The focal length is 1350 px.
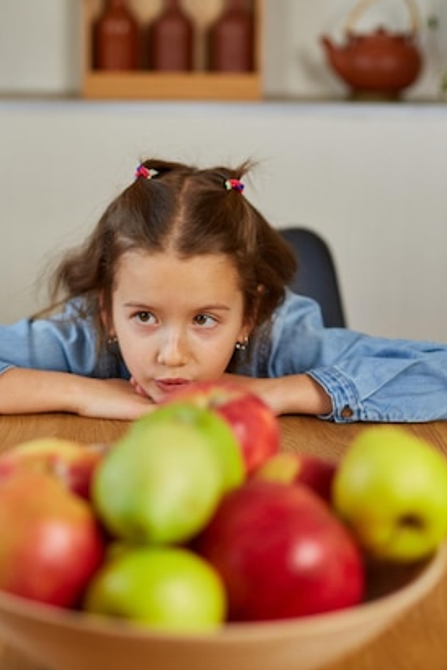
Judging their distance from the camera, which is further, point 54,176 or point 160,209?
point 54,176

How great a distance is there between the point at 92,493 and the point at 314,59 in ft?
9.76

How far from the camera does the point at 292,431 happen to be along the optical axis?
1.59 metres

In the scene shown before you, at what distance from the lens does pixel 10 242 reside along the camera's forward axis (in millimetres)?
3377

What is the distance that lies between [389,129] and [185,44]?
1.94 ft

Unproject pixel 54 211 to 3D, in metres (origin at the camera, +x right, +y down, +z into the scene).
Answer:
(-0.42, -0.31, 3.37)

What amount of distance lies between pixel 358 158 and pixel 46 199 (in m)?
0.79

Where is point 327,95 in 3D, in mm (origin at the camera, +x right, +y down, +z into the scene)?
(285, -660, 3715)

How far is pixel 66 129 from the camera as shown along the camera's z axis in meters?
3.33

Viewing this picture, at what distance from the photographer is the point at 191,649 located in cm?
77

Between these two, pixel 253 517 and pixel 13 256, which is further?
pixel 13 256

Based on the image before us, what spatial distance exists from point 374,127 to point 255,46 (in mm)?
414

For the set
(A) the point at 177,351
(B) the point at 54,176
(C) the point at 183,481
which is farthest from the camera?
(B) the point at 54,176

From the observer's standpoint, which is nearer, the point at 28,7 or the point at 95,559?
the point at 95,559

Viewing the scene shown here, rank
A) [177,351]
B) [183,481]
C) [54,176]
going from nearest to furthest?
[183,481]
[177,351]
[54,176]

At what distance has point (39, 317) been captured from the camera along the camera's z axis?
1.95 meters

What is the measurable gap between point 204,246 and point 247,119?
66.2 inches

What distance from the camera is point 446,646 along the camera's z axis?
40.2 inches

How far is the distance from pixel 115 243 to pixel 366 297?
1.75 meters

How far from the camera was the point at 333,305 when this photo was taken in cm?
229

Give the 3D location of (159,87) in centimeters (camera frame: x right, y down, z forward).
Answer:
(-17, -64, 348)

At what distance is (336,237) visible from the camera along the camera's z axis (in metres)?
3.42

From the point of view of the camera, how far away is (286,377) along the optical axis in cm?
169
